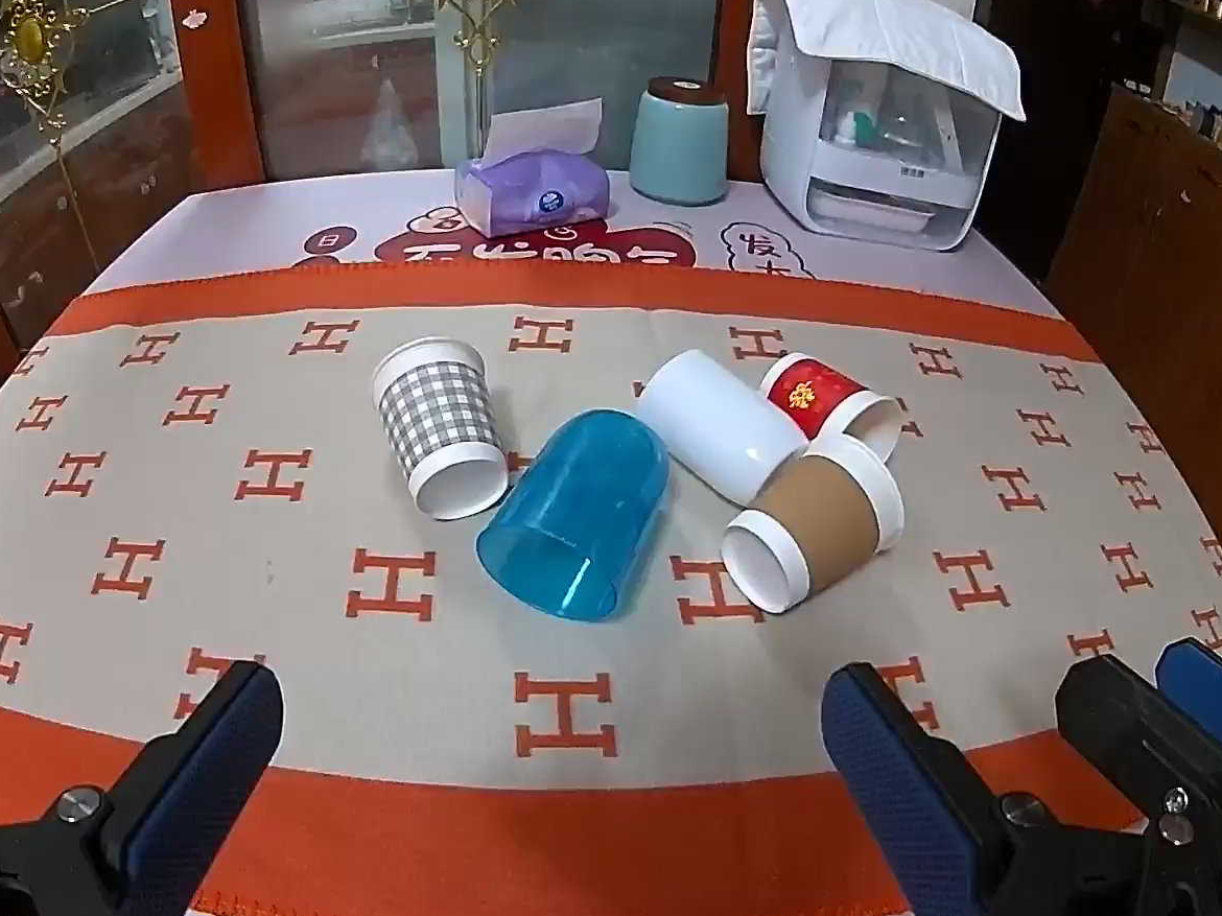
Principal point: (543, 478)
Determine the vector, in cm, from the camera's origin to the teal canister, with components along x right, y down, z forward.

14.7, -35.8, 62.5

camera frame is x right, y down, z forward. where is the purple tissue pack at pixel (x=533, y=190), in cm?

-1.0, -28.7, 57.8

